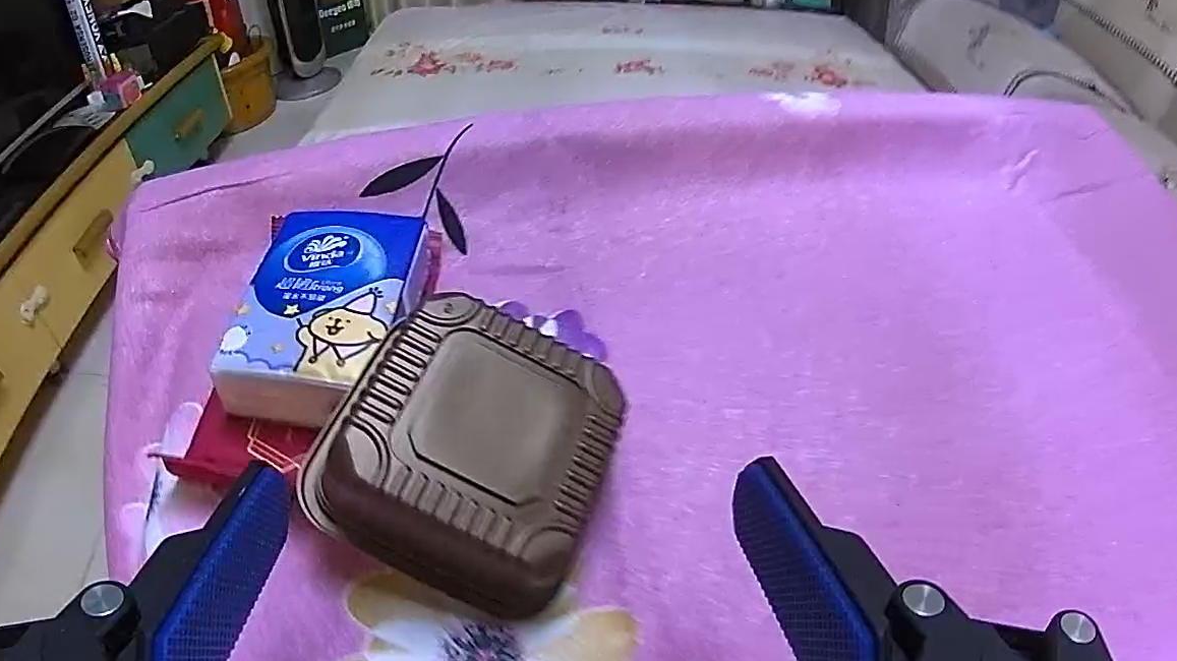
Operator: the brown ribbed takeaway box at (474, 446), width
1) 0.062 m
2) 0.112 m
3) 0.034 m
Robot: 1) 0.062 m
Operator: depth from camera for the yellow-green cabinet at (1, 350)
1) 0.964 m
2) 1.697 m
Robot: 1) 0.964 m
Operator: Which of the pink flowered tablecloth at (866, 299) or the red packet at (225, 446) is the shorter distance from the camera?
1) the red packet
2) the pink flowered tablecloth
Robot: 1) the red packet
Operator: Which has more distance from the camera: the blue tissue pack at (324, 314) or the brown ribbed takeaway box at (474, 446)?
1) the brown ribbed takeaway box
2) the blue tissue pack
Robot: 2) the blue tissue pack
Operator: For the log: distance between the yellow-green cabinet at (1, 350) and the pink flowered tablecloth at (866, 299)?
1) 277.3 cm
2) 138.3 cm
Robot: 2) 138.3 cm
